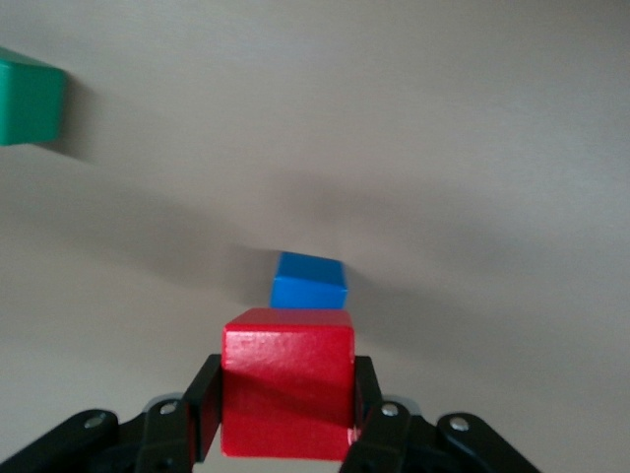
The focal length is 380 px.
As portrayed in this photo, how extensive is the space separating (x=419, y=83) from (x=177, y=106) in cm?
16.7

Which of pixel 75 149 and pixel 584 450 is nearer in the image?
pixel 75 149

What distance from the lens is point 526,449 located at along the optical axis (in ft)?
1.193

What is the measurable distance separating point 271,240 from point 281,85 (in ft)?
0.369

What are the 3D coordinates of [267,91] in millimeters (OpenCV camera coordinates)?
(-34, -100, 260)

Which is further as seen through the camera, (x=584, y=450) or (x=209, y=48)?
(x=584, y=450)

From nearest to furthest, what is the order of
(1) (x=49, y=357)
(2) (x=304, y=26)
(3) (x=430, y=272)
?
(2) (x=304, y=26), (3) (x=430, y=272), (1) (x=49, y=357)

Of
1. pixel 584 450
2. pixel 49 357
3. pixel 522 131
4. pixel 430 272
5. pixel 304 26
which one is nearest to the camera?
pixel 304 26

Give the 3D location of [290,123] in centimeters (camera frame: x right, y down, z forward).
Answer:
(-1.9, -8.0, 26.7)

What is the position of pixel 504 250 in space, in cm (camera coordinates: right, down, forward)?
(14.7, 1.0, 29.9)

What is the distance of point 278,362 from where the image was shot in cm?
14.3

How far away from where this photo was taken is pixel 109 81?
25.7 cm

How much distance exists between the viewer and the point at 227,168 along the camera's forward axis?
0.276 meters

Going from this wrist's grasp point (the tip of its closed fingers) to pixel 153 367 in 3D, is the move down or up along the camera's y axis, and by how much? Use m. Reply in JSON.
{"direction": "down", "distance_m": 0.053}

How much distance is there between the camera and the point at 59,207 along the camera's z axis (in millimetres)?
284

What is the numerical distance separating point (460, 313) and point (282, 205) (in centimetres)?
17.2

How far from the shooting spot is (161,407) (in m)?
0.115

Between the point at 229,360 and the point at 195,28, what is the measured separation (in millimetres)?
215

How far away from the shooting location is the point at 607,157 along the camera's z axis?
276 millimetres

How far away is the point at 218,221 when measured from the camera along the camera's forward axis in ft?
0.948

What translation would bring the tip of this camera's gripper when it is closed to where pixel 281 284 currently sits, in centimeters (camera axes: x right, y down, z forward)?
(-1.3, -2.9, 9.0)

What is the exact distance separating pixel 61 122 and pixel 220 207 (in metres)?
0.124

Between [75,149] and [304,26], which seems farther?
[75,149]

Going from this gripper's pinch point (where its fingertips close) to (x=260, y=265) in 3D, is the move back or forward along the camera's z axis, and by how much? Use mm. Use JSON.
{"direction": "forward", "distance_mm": 137}

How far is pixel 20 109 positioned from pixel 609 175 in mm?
402

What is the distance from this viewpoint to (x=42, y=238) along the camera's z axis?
0.292m

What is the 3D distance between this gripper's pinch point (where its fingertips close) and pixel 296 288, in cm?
9.5
